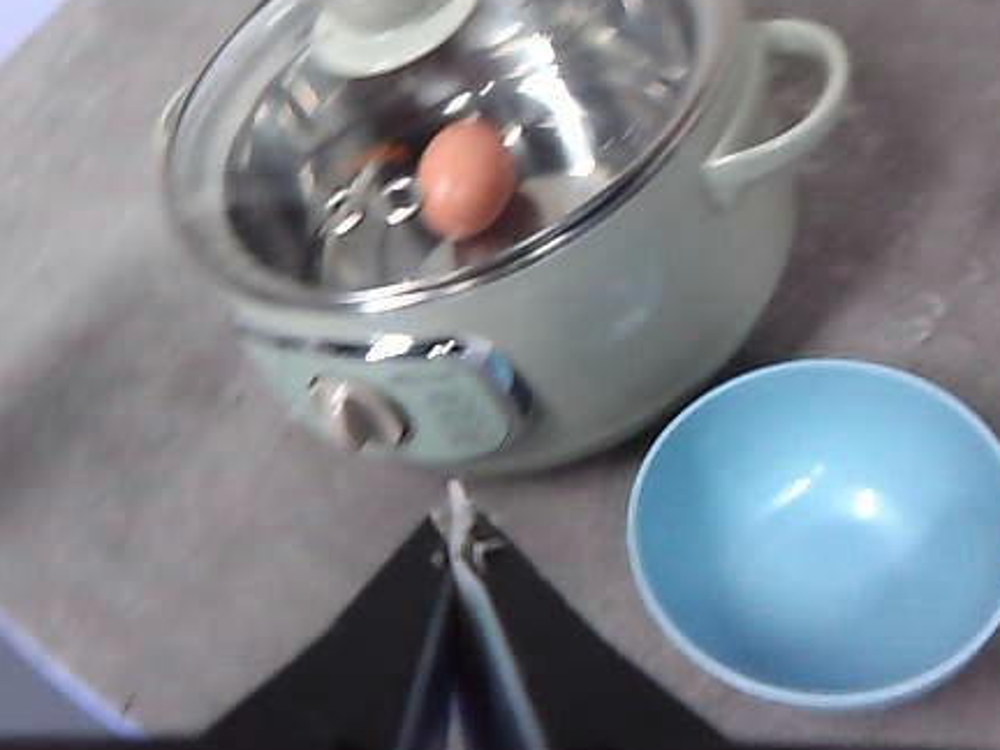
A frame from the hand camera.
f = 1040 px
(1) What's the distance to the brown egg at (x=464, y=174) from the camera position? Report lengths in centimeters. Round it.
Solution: 45
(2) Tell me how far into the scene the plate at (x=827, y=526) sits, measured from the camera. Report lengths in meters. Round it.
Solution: 0.38
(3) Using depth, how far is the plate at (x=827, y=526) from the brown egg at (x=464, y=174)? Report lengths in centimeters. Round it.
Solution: 20
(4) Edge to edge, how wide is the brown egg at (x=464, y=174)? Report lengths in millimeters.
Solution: 44
